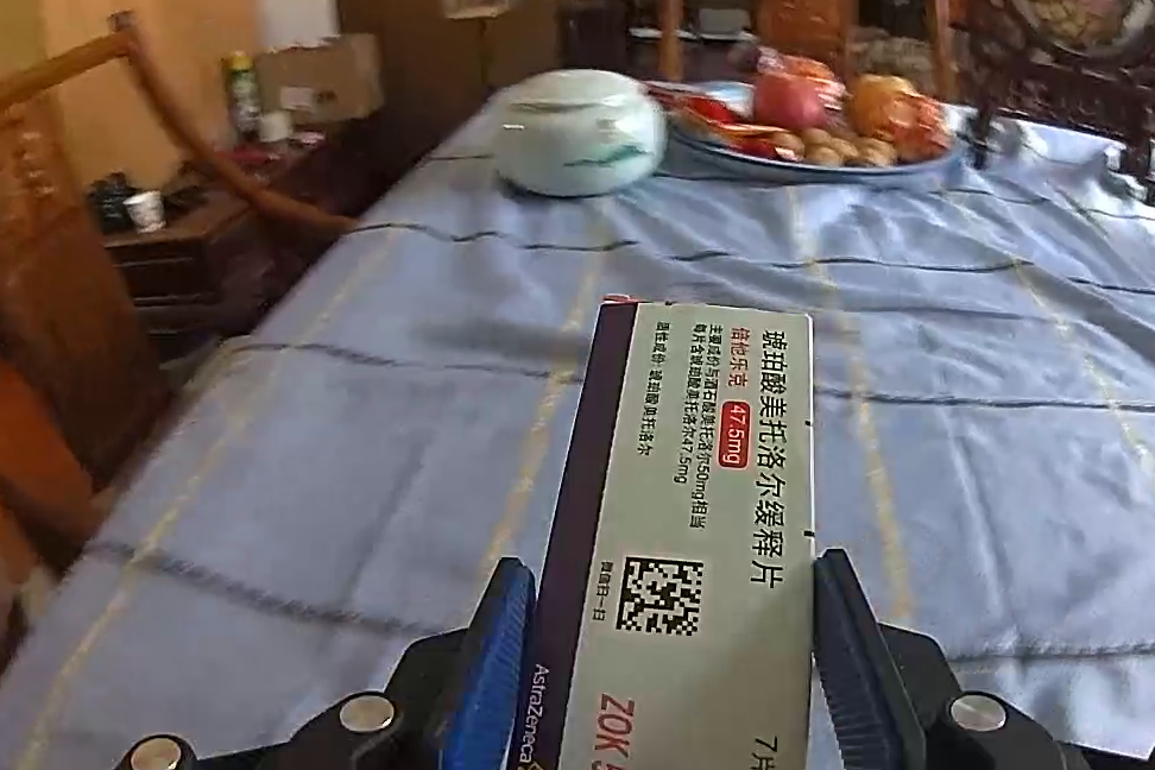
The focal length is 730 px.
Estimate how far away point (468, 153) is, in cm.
63.8
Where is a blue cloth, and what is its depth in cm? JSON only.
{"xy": [971, 366], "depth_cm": 38.5}
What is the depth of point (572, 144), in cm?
53.2
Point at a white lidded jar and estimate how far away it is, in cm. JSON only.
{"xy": [579, 128], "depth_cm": 53.0}
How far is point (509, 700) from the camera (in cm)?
9.4
